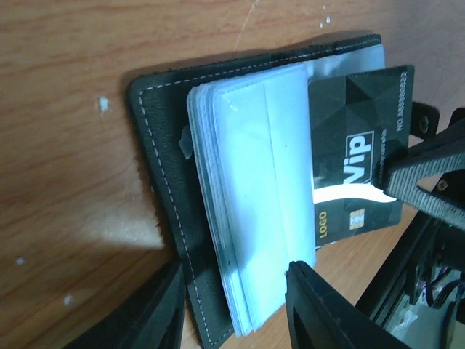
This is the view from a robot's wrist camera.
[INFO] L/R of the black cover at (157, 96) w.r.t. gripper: Left
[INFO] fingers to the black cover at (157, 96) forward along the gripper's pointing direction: 0.9 centimeters
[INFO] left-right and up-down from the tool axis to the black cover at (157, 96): Left by 2.2 centimeters, then up by 5.8 centimeters
